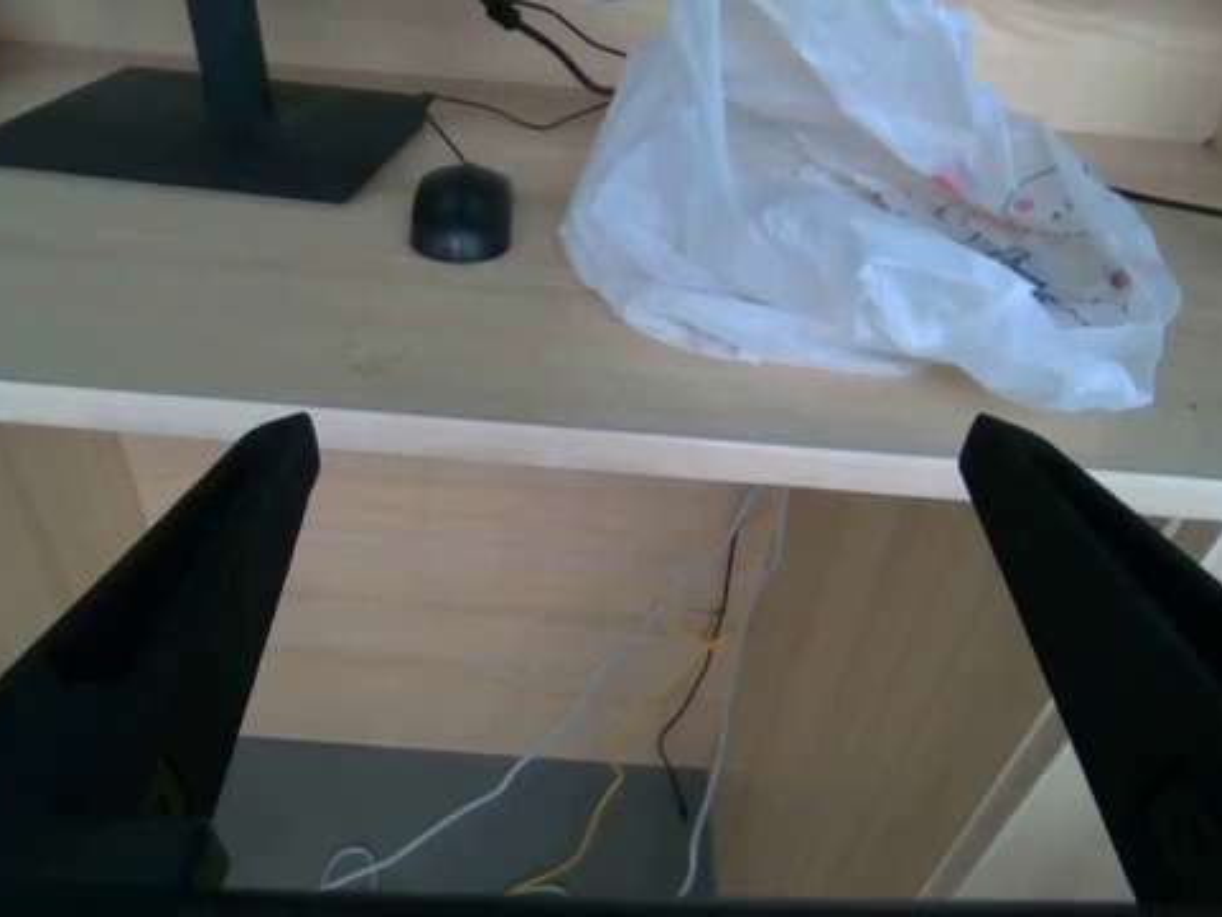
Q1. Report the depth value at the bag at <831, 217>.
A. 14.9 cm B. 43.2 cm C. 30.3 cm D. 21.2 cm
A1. C

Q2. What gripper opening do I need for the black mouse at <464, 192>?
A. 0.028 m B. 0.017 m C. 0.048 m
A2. C

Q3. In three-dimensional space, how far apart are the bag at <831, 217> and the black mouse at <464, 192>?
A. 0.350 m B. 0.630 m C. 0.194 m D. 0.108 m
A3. C

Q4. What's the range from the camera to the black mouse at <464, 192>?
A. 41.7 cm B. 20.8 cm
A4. A

